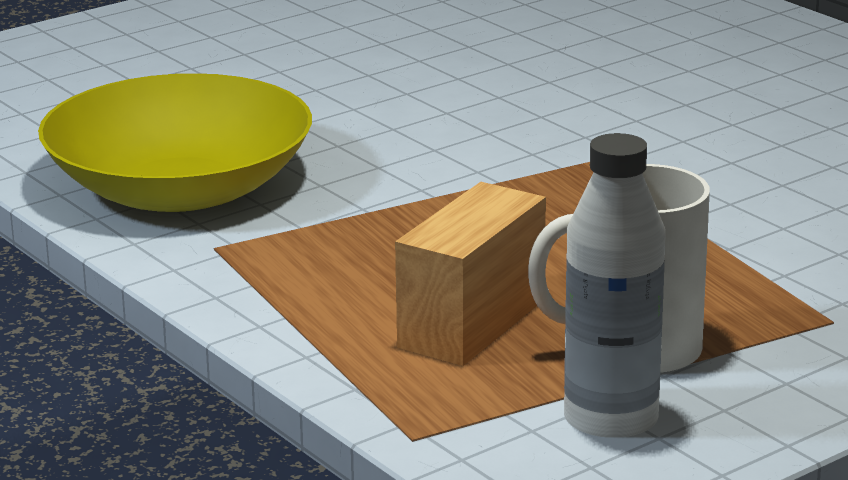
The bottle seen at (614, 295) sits one hundred nineteen centimetres from the camera.
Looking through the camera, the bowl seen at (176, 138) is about one hundred fifty-nine centimetres away.
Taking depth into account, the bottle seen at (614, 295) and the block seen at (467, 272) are twelve centimetres apart.
